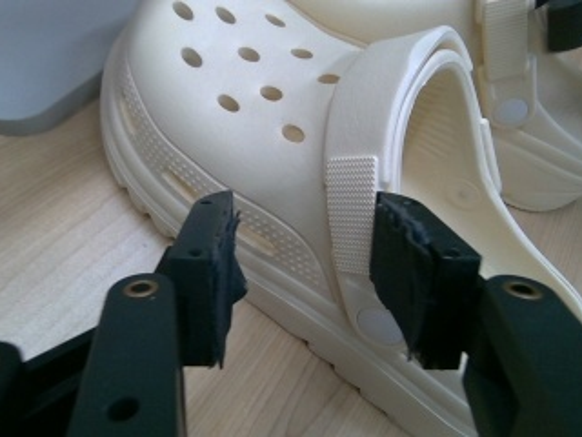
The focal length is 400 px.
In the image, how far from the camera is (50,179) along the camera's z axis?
0.171 m

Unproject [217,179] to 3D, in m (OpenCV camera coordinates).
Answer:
(-0.027, -0.014, 0.141)

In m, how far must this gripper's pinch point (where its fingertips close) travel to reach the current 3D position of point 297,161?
0.029

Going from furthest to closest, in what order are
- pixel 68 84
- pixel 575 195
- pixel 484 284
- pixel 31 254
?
pixel 575 195, pixel 68 84, pixel 31 254, pixel 484 284

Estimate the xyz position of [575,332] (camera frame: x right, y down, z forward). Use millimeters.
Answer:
(43, 17, 63)

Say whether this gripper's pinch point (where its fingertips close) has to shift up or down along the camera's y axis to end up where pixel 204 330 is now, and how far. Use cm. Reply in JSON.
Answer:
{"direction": "down", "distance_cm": 2.0}

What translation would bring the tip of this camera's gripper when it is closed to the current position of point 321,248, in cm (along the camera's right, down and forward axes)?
(0.7, 0.8, 2.3)

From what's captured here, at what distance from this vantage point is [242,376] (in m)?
0.165

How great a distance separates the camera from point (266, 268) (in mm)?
152

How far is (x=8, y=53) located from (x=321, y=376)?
0.210m

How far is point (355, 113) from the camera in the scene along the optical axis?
122 mm

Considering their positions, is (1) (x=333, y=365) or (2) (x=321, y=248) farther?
(1) (x=333, y=365)

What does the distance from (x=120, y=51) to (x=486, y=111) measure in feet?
0.598

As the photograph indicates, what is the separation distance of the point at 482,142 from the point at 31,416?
17.0cm

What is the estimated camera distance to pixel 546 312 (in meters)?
0.067

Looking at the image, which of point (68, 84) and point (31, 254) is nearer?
point (31, 254)

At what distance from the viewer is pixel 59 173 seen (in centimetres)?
17.3

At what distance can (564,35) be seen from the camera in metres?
0.173

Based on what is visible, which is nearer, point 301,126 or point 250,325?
point 301,126

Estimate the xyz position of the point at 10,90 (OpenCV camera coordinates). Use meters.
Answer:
(-0.128, -0.058, 0.171)

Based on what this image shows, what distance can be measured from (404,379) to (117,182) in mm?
147

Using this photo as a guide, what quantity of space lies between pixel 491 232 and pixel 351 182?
3.80 inches

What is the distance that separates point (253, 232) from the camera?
0.143 metres

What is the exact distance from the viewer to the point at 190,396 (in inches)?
6.09

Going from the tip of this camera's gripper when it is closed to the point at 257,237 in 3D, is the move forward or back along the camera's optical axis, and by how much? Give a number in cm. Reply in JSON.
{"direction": "forward", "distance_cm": 3.4}

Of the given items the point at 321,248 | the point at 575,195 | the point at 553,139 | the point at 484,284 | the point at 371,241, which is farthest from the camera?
the point at 575,195

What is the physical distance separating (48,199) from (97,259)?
3.6 centimetres
